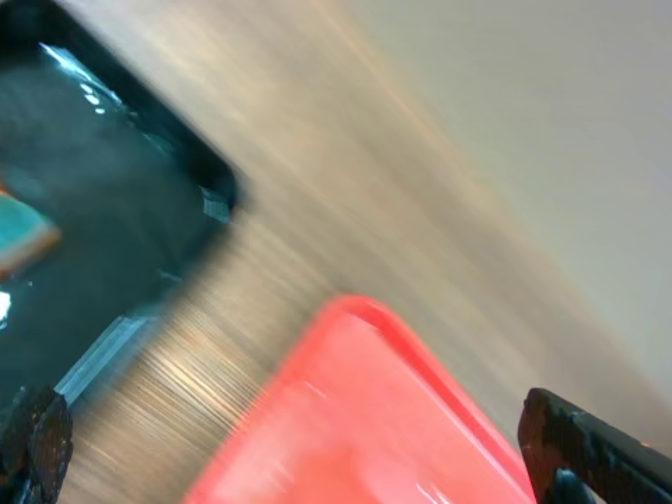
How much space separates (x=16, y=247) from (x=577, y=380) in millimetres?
577

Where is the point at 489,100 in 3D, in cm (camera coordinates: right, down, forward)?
(14.9, -14.9, 46.0)

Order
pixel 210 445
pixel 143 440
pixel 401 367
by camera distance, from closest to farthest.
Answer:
pixel 143 440, pixel 210 445, pixel 401 367

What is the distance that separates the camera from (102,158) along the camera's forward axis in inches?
11.35

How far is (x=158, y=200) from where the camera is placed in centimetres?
30.4

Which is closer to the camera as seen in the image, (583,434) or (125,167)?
(583,434)

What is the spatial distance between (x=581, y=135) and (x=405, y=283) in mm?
216

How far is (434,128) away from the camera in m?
0.51

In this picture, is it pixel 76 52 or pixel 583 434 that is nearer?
pixel 583 434

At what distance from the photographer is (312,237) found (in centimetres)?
38.0

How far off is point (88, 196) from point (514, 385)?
0.43 m

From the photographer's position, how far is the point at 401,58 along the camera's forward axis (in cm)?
46.9

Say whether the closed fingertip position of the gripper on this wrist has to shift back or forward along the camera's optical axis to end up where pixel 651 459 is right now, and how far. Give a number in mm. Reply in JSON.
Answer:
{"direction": "back", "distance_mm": 27}

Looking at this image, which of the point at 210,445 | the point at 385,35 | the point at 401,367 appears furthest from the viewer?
the point at 385,35

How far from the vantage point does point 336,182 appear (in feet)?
1.34

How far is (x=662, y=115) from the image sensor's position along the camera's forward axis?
40.2 cm

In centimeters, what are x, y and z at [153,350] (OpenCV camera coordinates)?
(-11.7, 6.3, 28.2)

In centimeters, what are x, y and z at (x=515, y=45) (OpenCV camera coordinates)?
(15.7, -18.1, 41.3)

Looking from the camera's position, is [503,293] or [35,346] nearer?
[35,346]

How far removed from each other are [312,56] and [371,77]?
2.79 inches

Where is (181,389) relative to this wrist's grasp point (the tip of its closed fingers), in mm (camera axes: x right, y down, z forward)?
(-91, 56, 192)

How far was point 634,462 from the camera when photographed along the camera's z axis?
0.07 meters

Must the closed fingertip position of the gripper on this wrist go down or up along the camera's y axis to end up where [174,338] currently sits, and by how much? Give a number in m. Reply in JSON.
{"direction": "down", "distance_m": 0.023}

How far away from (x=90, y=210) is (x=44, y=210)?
0.03 metres

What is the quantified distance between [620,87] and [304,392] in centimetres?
36.2

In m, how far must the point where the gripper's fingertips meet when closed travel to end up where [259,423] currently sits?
0.24

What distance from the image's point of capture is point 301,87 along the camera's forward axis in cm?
41.2
